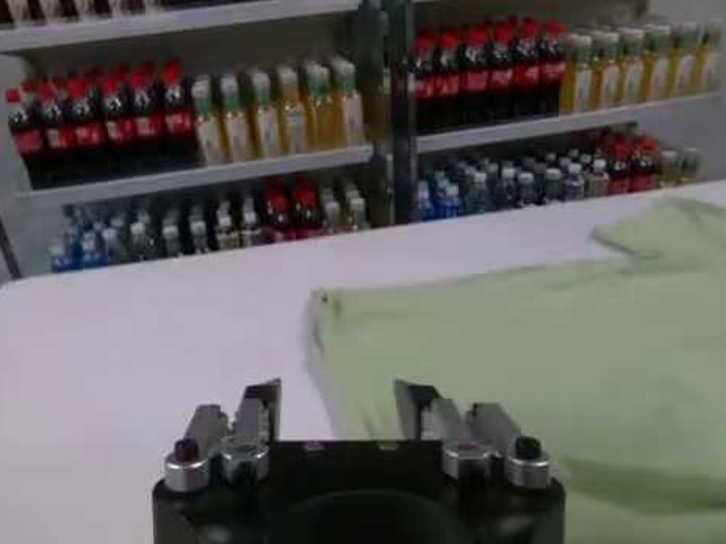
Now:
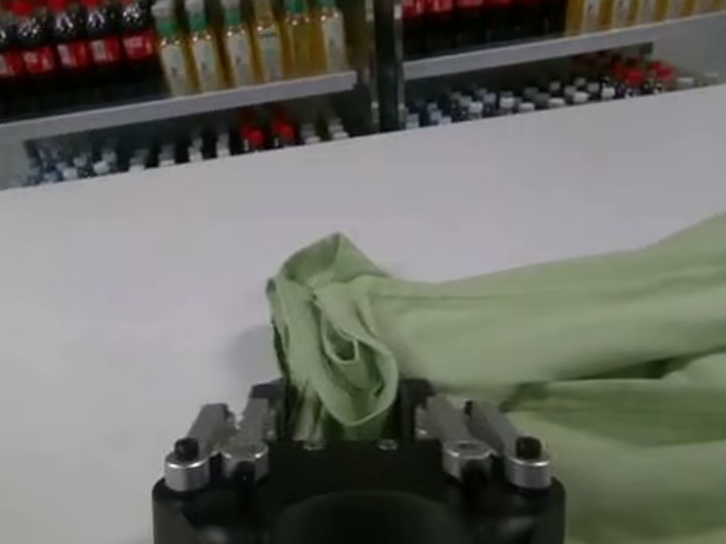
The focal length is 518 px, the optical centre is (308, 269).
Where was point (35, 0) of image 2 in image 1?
[84, 79]
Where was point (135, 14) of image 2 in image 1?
[176, 95]
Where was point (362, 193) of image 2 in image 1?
[404, 279]
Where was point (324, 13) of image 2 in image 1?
[345, 95]
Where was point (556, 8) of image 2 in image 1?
[551, 92]
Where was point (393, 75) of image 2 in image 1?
[407, 149]
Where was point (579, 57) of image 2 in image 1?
[572, 132]
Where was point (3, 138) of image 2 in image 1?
[50, 201]
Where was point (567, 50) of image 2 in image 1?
[561, 128]
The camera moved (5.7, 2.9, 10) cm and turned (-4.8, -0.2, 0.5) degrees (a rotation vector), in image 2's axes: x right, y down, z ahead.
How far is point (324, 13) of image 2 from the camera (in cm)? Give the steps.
Same point in image 1: (345, 95)
Lens distortion: small
With the camera's turn undone = (345, 95) rotated by (4.8, 0.2, -0.5) degrees = (346, 45)
Disparity in y = 45 - 13 = 32 px
Pixels from centre = 45 - 269 = -224 px
Depth = (focal length * move down - pixels from centre * move ahead) / disparity = (518 * 2.9 - (-224) * 10) / 32 = (1502.2 - (-2240)) / 32 = 3742.2 / 32 = 116.9 cm
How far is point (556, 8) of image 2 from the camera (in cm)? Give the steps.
Same point in image 1: (551, 92)
Lens distortion: small
With the camera's turn undone = (551, 92) rotated by (4.8, 0.2, -0.5) degrees = (560, 39)
Disparity in y = 39 - 8 = 31 px
Pixels from centre = 39 - 269 = -230 px
Depth = (focal length * move down - pixels from centre * move ahead) / disparity = (518 * 2.9 - (-230) * 10) / 31 = (1502.2 - (-2300)) / 31 = 3802.2 / 31 = 122.7 cm
